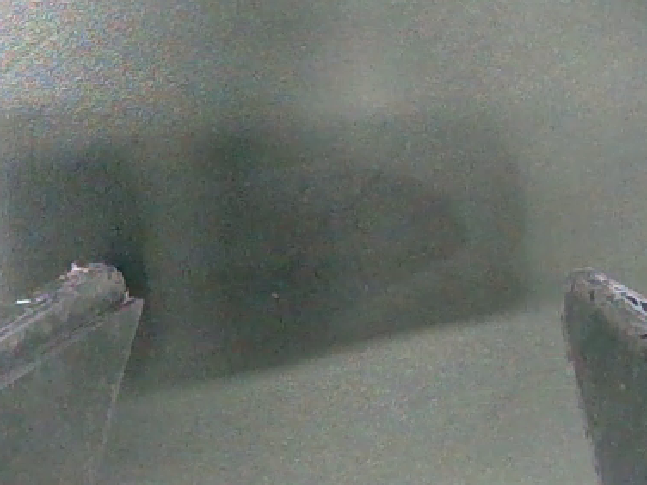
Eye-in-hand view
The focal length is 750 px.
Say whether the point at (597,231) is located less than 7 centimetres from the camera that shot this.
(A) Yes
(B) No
B
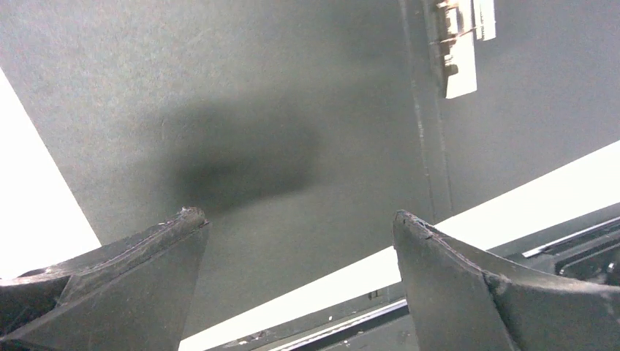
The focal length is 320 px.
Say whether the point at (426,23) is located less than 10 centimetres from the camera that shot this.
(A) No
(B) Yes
A
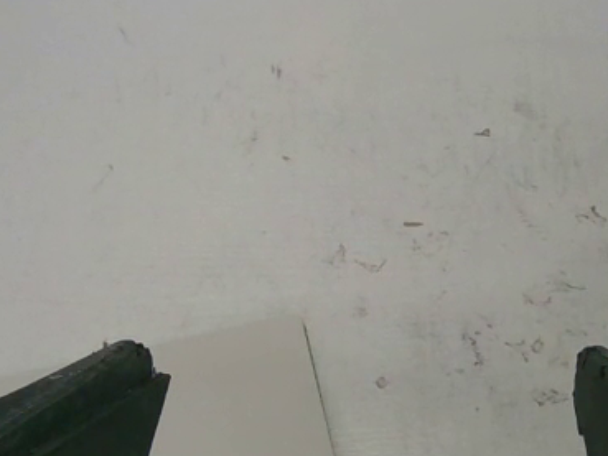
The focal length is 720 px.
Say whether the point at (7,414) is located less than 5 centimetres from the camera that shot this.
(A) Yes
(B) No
B
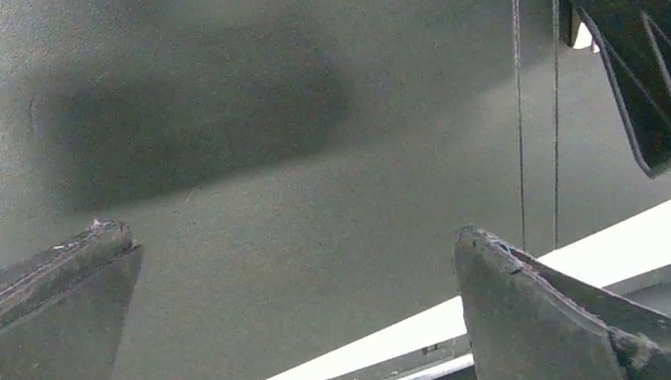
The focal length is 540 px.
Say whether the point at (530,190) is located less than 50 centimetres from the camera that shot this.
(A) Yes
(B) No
A
